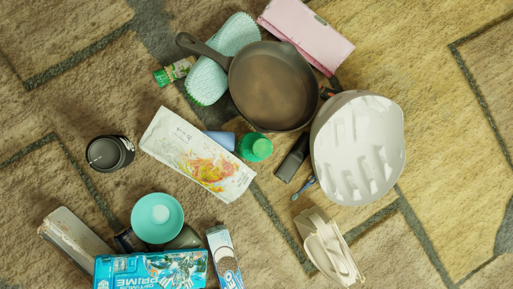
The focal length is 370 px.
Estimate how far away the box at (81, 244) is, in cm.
85.1
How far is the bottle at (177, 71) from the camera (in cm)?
88.8
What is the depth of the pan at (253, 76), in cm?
84.5
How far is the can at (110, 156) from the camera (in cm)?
81.9
